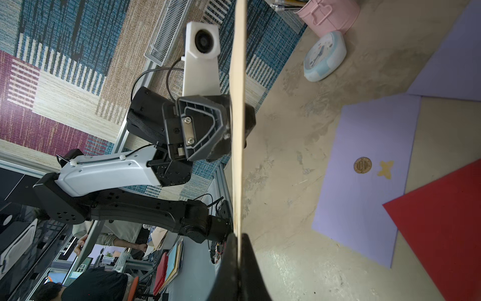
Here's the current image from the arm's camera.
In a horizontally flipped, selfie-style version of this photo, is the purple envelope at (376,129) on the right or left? left
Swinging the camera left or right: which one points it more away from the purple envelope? left
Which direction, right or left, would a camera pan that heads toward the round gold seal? right
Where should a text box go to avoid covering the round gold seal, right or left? left
